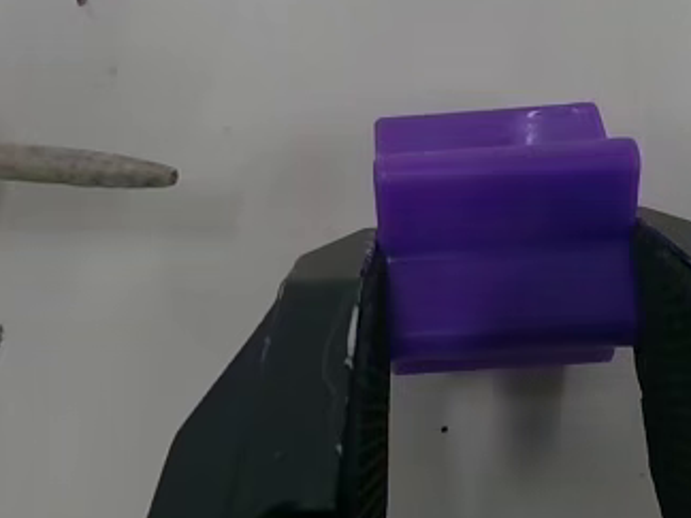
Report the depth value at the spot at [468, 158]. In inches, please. roughly 3.4 in
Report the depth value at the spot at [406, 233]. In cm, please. roughly 9.1 cm
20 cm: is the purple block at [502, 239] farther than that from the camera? no
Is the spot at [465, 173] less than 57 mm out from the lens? no
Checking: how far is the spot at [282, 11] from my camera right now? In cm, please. roughly 13.2 cm
